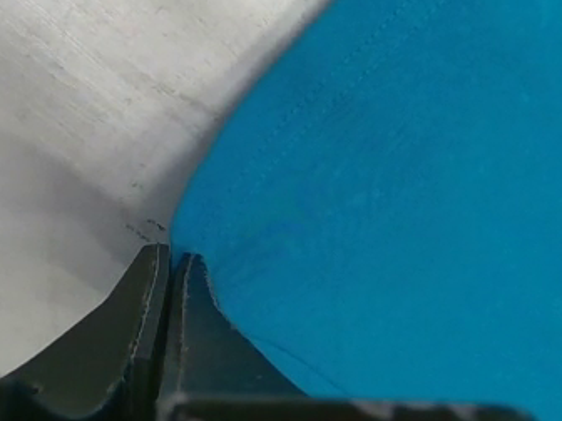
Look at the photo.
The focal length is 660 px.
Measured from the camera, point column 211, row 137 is 156 mm away.
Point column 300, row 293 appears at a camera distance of 191 mm.
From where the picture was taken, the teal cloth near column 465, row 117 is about 187 mm away.
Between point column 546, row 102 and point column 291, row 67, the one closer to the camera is point column 291, row 67.
